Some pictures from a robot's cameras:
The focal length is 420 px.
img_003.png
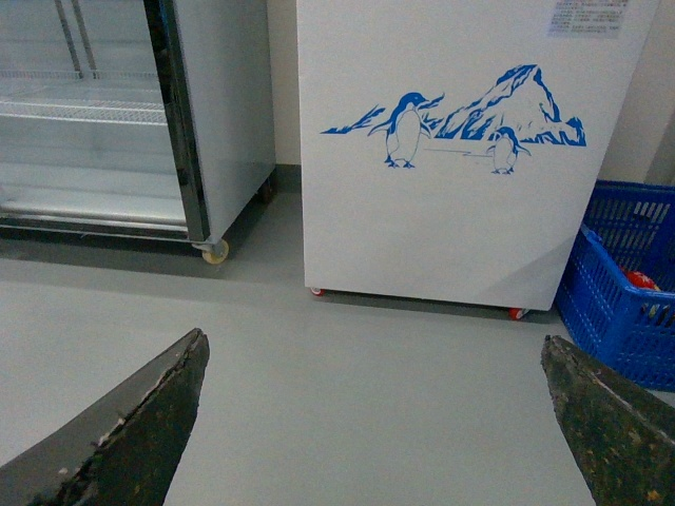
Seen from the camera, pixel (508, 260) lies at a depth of 812 millimetres.
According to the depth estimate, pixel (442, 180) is 749 millimetres from the camera.
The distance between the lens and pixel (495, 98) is 661 millimetres.
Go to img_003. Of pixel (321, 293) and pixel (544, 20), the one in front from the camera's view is pixel (544, 20).
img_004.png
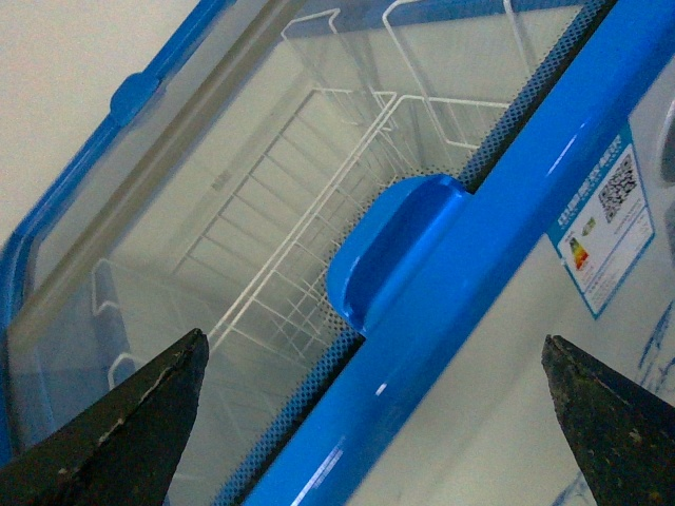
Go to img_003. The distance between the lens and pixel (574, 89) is 636 millimetres.
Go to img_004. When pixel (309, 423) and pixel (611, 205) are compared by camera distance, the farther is pixel (611, 205).
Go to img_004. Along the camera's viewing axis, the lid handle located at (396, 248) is 183 millimetres out.
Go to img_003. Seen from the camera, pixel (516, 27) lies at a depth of 610 millimetres.
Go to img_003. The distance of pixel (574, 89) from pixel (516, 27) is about 130 millimetres.
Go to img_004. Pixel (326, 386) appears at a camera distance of 182 millimetres.
